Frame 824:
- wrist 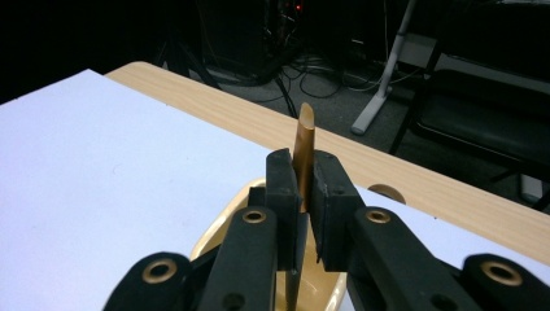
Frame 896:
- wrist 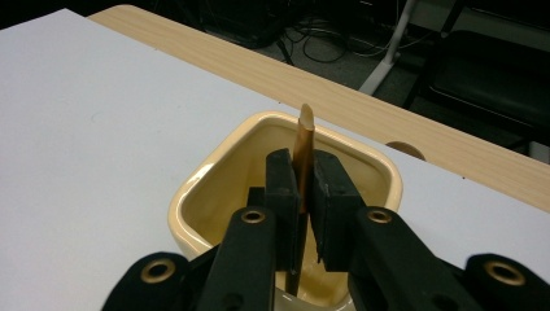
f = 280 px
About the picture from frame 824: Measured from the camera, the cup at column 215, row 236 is 16.4 cm away.
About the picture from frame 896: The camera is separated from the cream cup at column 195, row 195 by 11.9 cm.
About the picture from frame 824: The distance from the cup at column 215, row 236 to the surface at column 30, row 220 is 25.1 cm.
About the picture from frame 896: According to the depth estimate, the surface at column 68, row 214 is 22.4 cm from the camera.
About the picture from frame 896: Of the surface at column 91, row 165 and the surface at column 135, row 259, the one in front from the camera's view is the surface at column 135, row 259.
